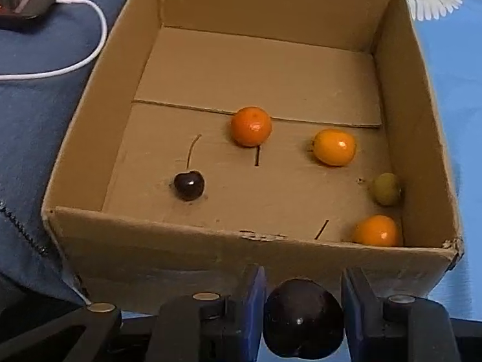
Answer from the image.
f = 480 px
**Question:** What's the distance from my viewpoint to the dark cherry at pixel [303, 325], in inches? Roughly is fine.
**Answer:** ~5 in

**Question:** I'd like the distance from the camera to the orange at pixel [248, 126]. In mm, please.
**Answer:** ~446 mm

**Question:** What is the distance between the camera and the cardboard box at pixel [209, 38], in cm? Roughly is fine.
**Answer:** ~55 cm

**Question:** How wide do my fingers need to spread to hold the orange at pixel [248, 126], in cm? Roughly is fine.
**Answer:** ~4 cm

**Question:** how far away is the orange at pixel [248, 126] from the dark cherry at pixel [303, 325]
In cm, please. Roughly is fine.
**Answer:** ~34 cm

